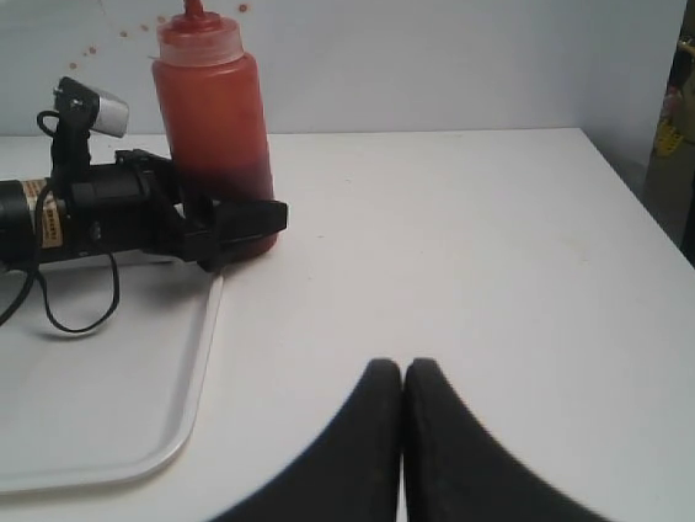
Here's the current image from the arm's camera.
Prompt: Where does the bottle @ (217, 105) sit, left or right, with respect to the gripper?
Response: left

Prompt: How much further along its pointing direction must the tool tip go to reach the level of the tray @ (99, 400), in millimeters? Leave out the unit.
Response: 204

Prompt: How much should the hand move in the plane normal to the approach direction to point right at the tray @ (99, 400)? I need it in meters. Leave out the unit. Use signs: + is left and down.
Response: 0.169, 0.123

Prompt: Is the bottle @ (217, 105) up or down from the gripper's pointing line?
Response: up

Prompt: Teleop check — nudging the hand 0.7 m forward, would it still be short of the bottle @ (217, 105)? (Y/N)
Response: N

